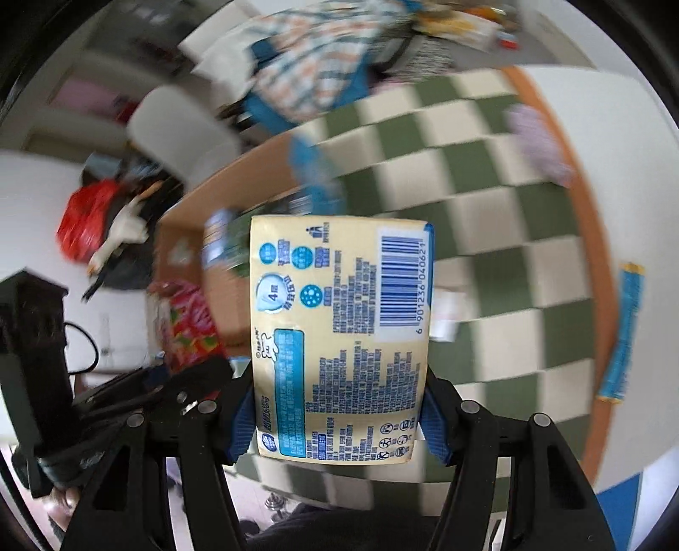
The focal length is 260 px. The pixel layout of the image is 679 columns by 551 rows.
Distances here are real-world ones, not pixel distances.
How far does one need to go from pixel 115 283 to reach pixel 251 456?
219.4 cm

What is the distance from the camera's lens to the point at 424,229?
0.079m

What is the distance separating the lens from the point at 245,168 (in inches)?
12.36

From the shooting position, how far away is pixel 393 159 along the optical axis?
1.047 feet

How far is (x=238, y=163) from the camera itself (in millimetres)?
300

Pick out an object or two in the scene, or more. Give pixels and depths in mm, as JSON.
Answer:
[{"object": "yellow tissue pack", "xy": [340, 335], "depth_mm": 79}]

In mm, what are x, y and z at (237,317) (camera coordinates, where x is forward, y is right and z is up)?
(421, -172, -51)

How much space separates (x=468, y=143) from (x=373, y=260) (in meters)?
0.309

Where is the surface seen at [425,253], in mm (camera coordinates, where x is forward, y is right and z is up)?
(79, 28, 11)

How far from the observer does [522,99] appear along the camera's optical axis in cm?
22.9

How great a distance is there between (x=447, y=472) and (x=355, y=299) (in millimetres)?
339

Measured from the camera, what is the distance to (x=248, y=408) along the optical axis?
0.255 ft

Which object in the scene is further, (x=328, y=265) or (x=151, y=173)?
(x=151, y=173)

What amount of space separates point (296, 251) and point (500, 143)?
0.333m

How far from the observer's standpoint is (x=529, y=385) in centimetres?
23.1

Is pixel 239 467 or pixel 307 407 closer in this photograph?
pixel 307 407

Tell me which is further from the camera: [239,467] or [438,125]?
[239,467]

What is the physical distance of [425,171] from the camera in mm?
300
